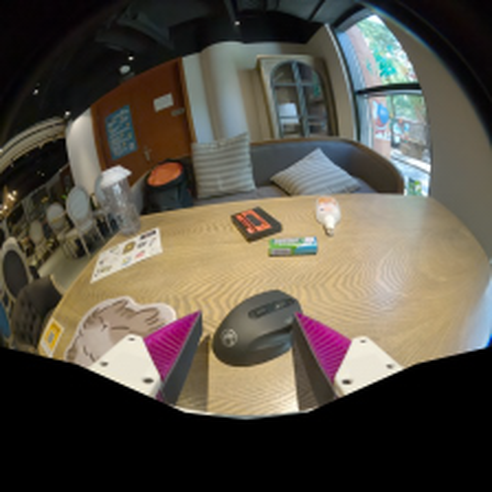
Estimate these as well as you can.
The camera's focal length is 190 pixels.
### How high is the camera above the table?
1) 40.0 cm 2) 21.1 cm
2)

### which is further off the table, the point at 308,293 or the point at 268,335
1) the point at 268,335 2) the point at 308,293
1)

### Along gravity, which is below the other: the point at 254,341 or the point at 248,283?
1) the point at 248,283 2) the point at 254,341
1)

